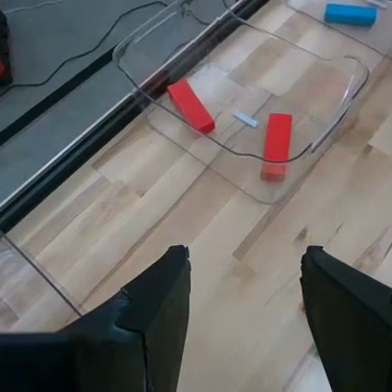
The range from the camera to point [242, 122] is forty-seven centimetres.
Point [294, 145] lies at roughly forty-four centimetres from the camera.
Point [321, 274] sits nine centimetres from the camera.
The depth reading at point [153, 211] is forty-two centimetres.
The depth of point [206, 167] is forty-four centimetres.
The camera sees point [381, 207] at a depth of thirty-nine centimetres.
